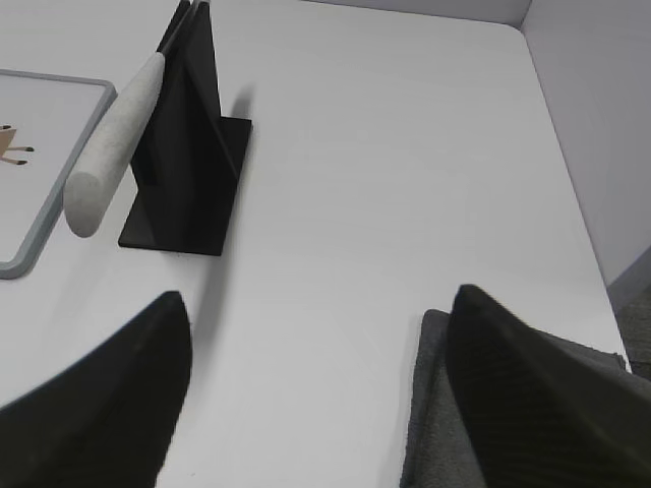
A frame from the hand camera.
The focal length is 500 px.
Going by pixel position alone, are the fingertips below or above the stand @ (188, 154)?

below

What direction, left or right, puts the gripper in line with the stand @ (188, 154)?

left

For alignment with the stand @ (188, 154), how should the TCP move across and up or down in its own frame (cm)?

left: 9.5 cm / down: 3.3 cm

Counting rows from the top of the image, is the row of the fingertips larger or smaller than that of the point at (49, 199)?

larger

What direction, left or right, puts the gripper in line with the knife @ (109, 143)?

left

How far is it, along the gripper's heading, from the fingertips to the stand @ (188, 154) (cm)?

about 26.5 cm

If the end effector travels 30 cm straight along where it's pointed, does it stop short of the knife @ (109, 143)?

no

